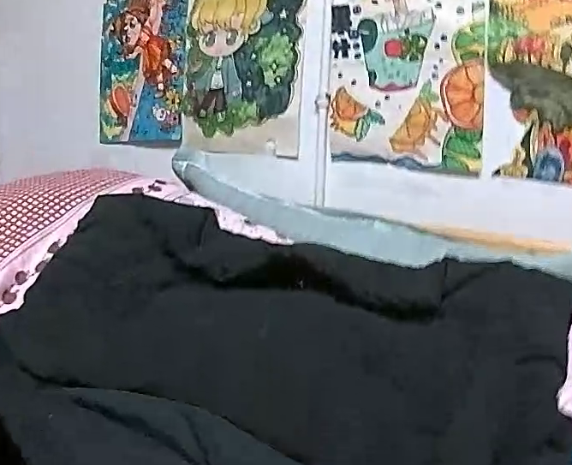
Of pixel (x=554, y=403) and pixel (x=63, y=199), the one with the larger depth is pixel (x=63, y=199).
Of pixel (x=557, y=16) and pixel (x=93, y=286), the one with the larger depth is pixel (x=557, y=16).
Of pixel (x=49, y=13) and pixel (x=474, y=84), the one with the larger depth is pixel (x=49, y=13).
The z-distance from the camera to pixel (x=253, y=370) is 322 millimeters.
